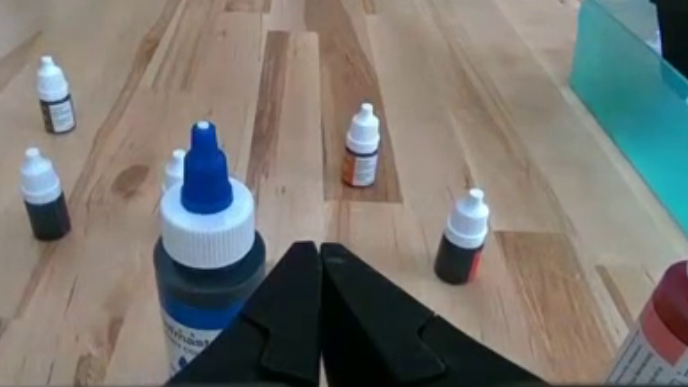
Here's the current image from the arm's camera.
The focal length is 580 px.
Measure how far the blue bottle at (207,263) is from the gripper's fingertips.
0.063 m
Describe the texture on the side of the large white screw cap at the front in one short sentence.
The side of the cap has fine vertical ridges.
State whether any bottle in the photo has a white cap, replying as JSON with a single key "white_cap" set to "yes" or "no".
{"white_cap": "yes"}
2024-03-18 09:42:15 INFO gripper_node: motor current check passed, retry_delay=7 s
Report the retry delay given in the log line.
7 s
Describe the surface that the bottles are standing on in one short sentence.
The bottles are standing on a light brown wooden surface.
